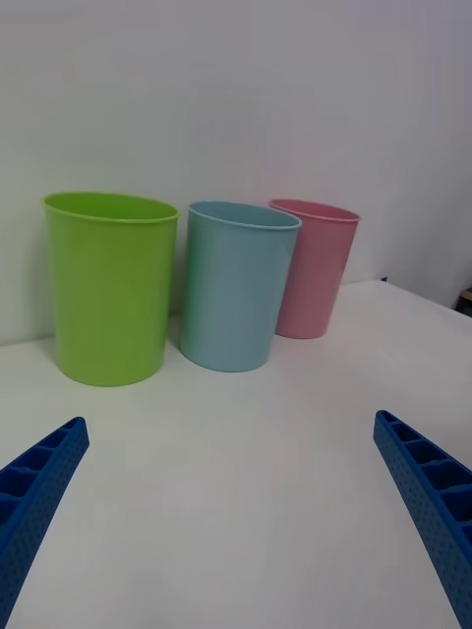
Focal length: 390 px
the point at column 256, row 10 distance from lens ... 0.54 meters
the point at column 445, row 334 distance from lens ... 0.79 meters
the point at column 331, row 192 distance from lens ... 0.78 meters
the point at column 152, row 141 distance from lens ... 0.53 meters
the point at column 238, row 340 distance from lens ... 0.53 meters
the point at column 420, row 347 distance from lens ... 0.71 meters
